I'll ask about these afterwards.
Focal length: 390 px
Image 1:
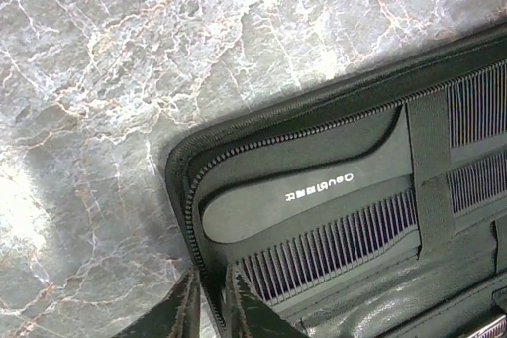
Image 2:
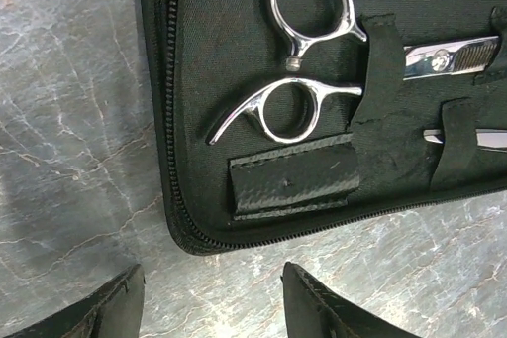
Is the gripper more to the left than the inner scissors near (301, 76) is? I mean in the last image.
Yes.
